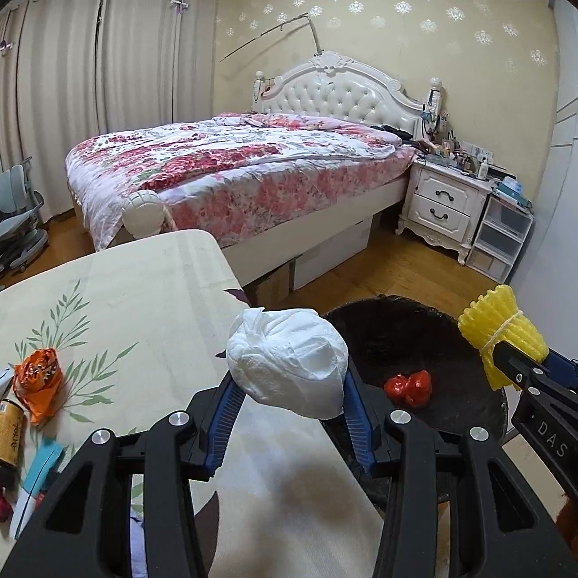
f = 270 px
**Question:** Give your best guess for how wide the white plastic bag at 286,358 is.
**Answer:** Around 0.047 m, I'd say.

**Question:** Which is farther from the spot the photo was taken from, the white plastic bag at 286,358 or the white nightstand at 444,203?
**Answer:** The more distant is the white nightstand.

